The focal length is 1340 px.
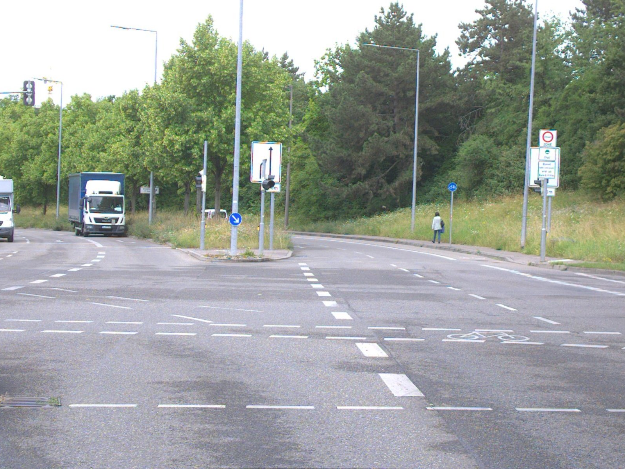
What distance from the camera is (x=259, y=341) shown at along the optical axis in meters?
15.7

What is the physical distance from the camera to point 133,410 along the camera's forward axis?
1013 centimetres

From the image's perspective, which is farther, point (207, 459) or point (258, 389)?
point (258, 389)

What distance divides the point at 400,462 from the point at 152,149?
227ft

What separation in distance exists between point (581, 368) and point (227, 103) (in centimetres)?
5057

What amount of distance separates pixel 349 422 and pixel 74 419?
202 centimetres

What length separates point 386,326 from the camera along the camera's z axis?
18.1m

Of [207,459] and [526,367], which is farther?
[526,367]

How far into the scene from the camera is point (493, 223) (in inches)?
2831

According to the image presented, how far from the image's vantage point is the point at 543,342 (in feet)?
53.3

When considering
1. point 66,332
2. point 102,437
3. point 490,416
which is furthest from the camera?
point 66,332

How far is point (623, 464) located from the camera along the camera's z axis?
26.9 feet

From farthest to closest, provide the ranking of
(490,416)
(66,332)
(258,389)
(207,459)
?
(66,332) → (258,389) → (490,416) → (207,459)

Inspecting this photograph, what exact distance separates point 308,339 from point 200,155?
4618 centimetres

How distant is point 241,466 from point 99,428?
174 cm

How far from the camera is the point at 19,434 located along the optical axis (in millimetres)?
9048

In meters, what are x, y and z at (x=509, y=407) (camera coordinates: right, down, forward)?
(1.55, 1.36, 10.57)

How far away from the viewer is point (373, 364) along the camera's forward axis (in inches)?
528

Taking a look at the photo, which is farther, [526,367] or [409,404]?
[526,367]

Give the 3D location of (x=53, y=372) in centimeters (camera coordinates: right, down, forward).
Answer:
(-236, 125, 1217)

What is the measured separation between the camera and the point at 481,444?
8.93 meters

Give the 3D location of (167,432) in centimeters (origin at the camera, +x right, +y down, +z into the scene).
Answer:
(-100, 136, 920)

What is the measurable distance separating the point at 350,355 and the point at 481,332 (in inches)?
148
